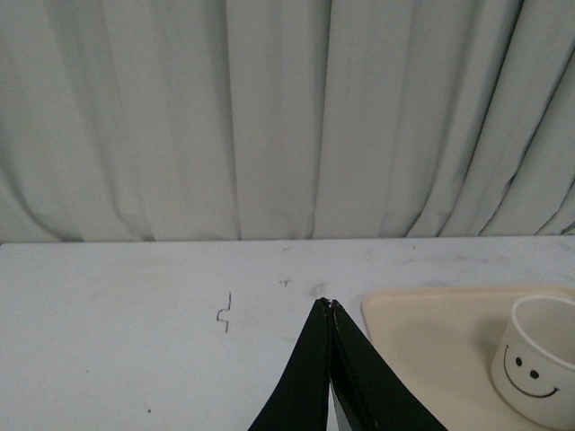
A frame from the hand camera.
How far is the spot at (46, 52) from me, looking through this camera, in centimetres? 41.0 cm
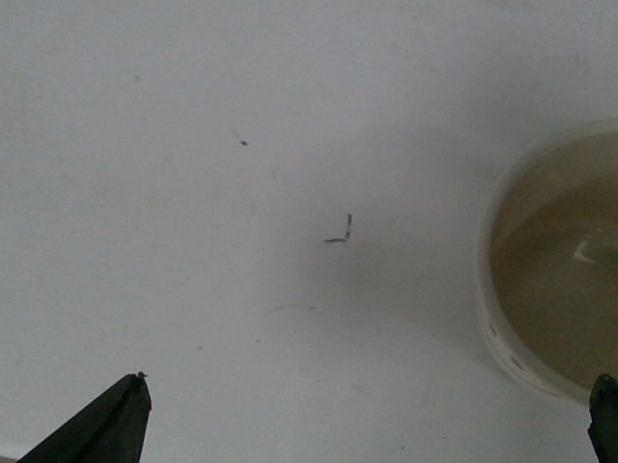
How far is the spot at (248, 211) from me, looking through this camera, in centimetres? 28.8 cm
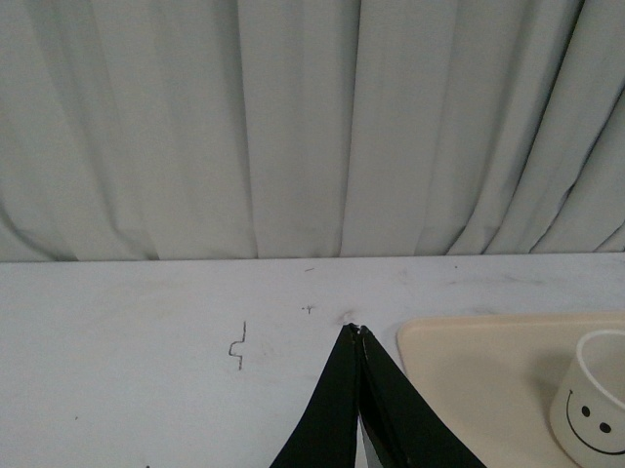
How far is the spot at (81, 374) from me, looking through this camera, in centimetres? 39.1 cm
